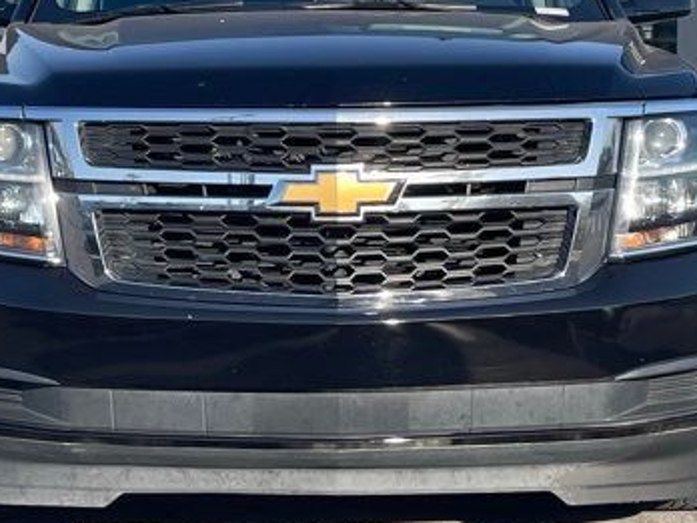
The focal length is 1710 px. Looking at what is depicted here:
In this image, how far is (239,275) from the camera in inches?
166

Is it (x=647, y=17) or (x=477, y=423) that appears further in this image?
(x=647, y=17)

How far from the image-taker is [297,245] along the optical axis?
13.7 feet

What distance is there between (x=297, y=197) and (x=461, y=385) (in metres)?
0.60

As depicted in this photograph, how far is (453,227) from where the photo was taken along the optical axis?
4225 millimetres

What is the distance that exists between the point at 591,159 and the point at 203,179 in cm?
97

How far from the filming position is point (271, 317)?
13.4 ft

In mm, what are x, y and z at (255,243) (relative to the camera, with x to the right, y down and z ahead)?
(-229, -44, 4207)

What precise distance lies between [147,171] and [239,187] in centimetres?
23

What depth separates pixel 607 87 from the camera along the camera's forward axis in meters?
4.37

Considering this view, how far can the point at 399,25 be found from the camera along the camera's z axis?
5.02 meters

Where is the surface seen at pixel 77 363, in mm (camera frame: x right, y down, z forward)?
(-656, 247, 4130)

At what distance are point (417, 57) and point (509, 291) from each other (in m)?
0.68

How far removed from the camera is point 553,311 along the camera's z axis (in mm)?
4138

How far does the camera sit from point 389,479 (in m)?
4.22

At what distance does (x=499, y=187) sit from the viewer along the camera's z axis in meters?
4.24

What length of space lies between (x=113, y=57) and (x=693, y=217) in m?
1.58

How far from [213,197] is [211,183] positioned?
1.4 inches

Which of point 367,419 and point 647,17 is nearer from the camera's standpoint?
point 367,419

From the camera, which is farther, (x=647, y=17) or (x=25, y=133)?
(x=647, y=17)

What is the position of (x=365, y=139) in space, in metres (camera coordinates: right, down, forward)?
(0.04, -0.30, 4.17)
